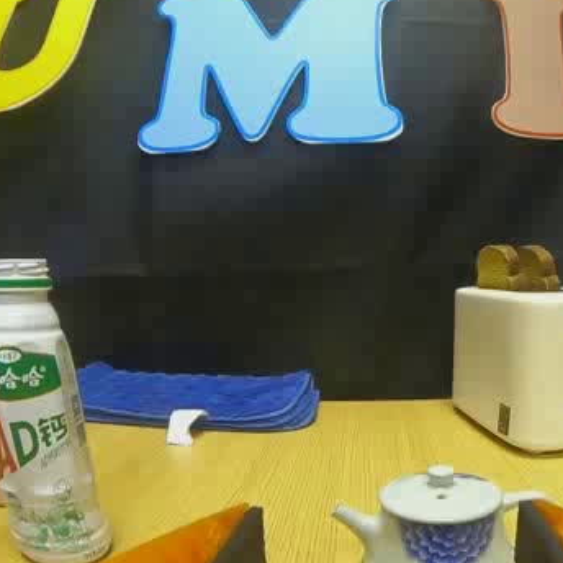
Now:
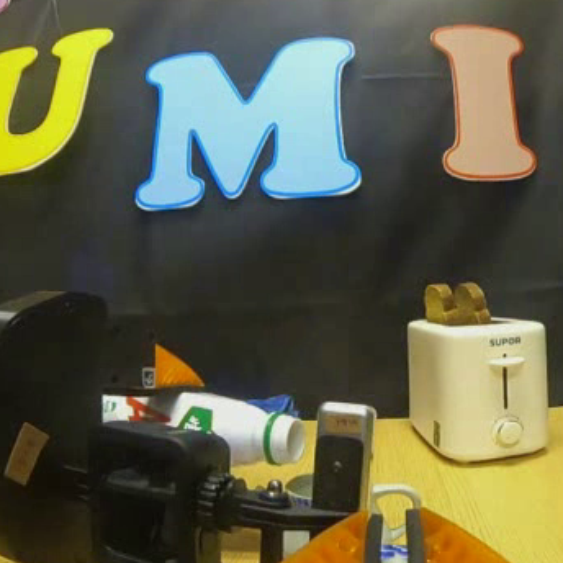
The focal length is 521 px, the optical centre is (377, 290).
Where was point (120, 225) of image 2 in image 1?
[118, 170]
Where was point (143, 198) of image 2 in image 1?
[147, 140]
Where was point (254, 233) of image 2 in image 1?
[276, 183]
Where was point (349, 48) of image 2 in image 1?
out of view
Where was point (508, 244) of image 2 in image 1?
[554, 210]
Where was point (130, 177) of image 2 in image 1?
[133, 117]
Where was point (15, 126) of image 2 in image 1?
[3, 62]
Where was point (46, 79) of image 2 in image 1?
[43, 12]
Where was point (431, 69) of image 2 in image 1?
[479, 17]
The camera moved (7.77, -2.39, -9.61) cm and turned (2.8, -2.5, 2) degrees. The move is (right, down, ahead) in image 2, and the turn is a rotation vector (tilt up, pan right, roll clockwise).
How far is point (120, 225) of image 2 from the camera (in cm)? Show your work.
Match in image 1: (118, 170)
Lens distortion: too large to triangulate
Depth by eye ~ 74.8 cm
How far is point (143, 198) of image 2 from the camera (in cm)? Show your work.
Match in image 1: (147, 140)
Lens distortion: too large to triangulate
Depth by eye ~ 74.1 cm
